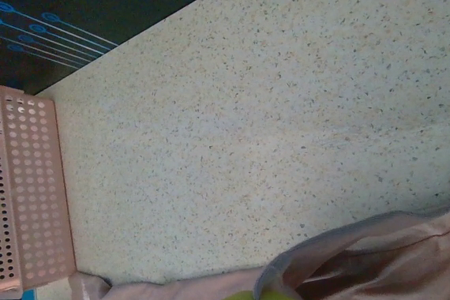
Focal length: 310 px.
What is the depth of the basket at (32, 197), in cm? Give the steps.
Real size ≈ 31.1 cm
Edge pixels: (38, 97), (38, 286)
Apparent size = 286 − 97 = 189 px
Depth = focal length × real size / apparent size = 310 × 31.1 / 189 = 51.0 cm
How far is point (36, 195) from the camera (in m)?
0.486
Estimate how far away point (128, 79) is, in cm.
41.7
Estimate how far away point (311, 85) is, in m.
0.268
